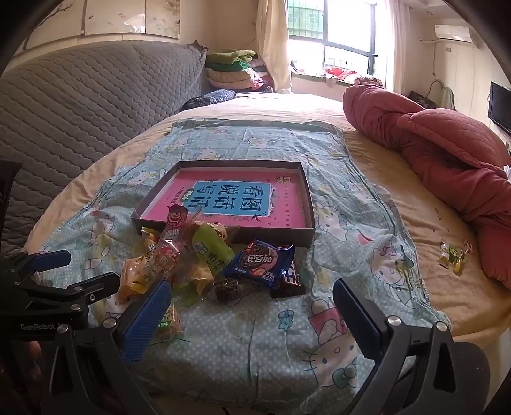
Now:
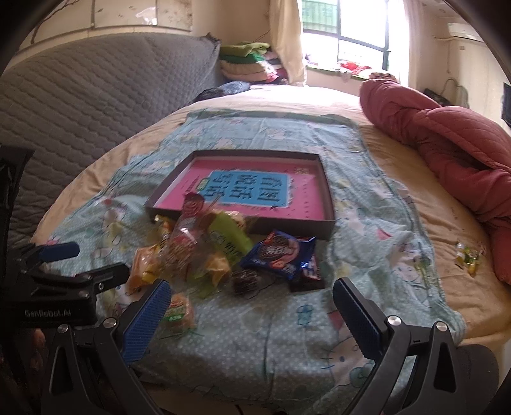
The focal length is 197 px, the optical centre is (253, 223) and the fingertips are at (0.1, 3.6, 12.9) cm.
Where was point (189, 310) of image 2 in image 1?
[176, 318]
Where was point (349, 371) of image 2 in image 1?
[332, 372]
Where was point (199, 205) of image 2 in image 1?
[183, 217]
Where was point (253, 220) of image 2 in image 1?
[235, 230]
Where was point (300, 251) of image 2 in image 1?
[279, 259]
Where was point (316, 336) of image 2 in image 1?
[297, 340]
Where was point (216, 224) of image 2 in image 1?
[198, 235]
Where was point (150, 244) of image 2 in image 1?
[137, 255]
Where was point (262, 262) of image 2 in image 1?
[243, 270]
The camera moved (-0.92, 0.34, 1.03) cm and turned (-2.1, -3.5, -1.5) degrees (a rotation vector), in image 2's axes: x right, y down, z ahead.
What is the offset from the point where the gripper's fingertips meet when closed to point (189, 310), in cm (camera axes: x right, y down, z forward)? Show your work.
In image 1: (176, 318)
Lens distortion: too large to triangulate
Depth by eye ~ 17.8 cm
Right of the camera ~ -6.4 cm
Down from the camera ~ 8.8 cm
Offset = (right, down, depth) - fingertips = (-6.4, 8.8, 17.8) - (0.1, 3.6, 12.9) = (-6.5, 5.2, 4.9) cm
Would the fingertips close on that exact spot? no
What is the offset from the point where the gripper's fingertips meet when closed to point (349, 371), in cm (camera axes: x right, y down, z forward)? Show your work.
In image 1: (332, 372)
Lens distortion: too large to triangulate
Depth by eye ~ 13.8 cm
Right of the camera ~ 9.7 cm
Down from the camera ~ 14.8 cm
Offset = (right, down, depth) - fingertips = (9.7, 14.8, 13.8) - (0.1, 3.6, 12.9) = (9.6, 11.2, 0.9) cm
Would the fingertips close on that exact spot? no
